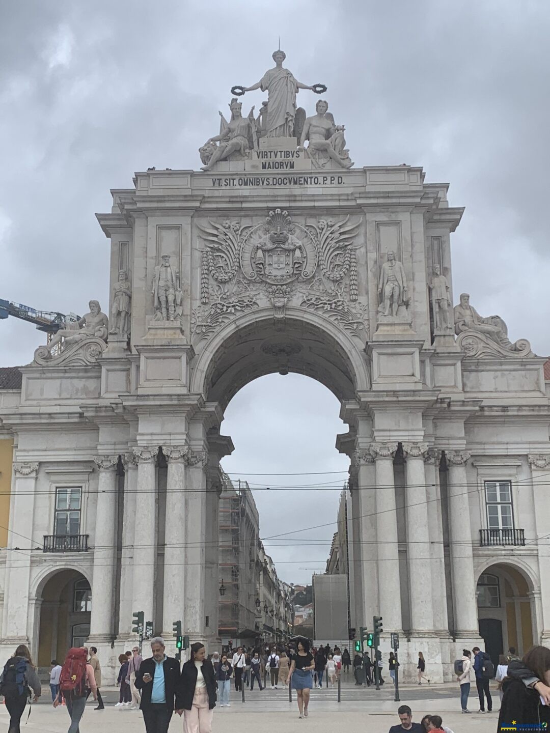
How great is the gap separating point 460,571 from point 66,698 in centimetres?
2615

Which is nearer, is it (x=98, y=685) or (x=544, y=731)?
(x=544, y=731)

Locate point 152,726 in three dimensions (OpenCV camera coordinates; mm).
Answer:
(-1645, 4840, 13117)

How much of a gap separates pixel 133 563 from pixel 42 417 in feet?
25.5

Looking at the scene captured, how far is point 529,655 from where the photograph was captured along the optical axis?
23.7 ft

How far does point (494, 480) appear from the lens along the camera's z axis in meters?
41.3

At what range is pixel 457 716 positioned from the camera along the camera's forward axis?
2284 centimetres

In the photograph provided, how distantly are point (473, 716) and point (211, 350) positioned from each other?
860 inches

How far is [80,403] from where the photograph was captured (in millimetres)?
41625

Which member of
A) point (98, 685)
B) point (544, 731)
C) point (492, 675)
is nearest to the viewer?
point (544, 731)

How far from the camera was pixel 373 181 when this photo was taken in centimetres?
4266

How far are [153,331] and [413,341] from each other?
1086 cm

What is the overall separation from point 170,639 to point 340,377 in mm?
15749

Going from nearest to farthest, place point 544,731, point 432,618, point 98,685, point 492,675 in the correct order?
point 544,731 < point 492,675 < point 98,685 < point 432,618

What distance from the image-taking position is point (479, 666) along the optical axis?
79.8ft

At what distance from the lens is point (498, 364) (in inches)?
1658

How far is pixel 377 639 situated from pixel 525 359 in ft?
47.8

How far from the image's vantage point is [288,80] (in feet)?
149

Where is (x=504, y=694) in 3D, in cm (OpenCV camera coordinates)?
(177, 252, 752)

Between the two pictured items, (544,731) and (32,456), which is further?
(32,456)

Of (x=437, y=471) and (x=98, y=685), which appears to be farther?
(x=437, y=471)

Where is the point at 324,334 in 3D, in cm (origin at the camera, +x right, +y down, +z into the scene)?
(211, -139, 4184)

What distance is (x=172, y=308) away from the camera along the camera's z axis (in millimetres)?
41312
